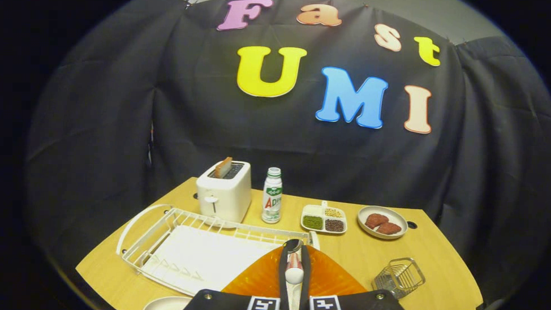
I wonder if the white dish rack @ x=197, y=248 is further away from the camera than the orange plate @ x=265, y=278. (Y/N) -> Y.
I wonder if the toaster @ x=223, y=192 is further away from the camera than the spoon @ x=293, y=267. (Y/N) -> Y.
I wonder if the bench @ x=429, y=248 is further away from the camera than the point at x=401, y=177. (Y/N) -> N.
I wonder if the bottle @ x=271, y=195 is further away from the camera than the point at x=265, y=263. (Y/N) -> Y.
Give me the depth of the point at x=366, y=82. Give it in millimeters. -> Roughly 781 mm.
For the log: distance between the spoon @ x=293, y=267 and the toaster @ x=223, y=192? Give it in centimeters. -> Roughly 39.5 cm.
